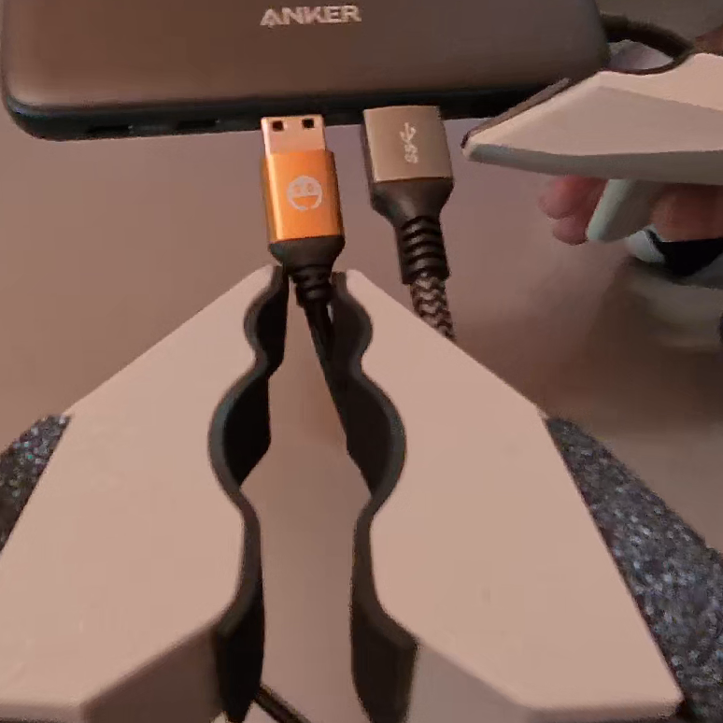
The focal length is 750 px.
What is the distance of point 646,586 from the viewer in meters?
0.077

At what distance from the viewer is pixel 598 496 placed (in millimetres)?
87

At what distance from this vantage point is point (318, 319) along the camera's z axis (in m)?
0.142

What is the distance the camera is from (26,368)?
280mm

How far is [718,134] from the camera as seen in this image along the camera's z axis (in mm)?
151

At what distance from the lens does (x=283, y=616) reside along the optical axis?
0.742 ft

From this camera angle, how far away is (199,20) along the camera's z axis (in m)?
0.144
